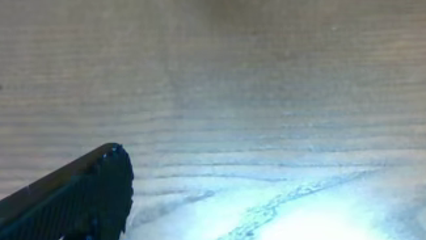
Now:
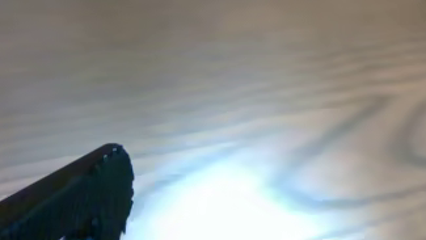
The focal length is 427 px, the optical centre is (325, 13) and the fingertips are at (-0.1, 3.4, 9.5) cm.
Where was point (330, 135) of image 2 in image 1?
out of view
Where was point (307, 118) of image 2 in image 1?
out of view
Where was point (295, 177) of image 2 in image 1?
[422, 216]
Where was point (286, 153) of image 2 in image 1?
[416, 189]
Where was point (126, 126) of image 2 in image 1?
[271, 135]
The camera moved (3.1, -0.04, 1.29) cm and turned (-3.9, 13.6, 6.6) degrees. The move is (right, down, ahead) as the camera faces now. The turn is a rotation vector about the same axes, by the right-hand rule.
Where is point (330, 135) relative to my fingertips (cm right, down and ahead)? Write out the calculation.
In image 1: out of view, so can't triangulate
Depth ≈ 30.8 cm
Right of the camera = (x - centre x) × depth / focal length = (330 - 325) × 30.8 / 427 = 0.4 cm
Down from the camera = (y - centre y) × depth / focal length = (135 - 13) × 30.8 / 427 = 8.8 cm
Offset = (right, down, depth) - fingertips = (0.4, 8.8, 30.8) - (-0.1, 3.4, 9.5) = (0.5, 5.4, 21.3) cm
Between the fingers? no
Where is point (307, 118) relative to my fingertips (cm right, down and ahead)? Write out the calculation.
In image 1: out of view, so can't triangulate
Depth ≈ 30.3 cm
Right of the camera = (x - centre x) × depth / focal length = (307 - 325) × 30.3 / 427 = -1.3 cm
Down from the camera = (y - centre y) × depth / focal length = (118 - 13) × 30.3 / 427 = 7.5 cm
Offset = (right, down, depth) - fingertips = (-1.3, 7.5, 30.3) - (-0.1, 3.4, 9.5) = (-1.2, 4.1, 20.8) cm
Between the fingers? no
